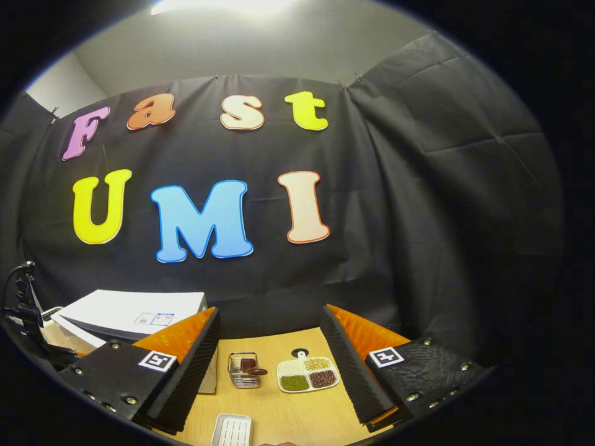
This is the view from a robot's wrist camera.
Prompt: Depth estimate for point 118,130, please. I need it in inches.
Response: Looks like 18.7 in.

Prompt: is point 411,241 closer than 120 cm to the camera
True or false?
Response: True

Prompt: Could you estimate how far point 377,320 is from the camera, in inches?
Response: About 27.2 in.

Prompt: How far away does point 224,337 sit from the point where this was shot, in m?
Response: 0.573 m.

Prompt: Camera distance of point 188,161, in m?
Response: It's 0.613 m away.

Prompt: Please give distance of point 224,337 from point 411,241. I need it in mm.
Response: I get 801 mm.

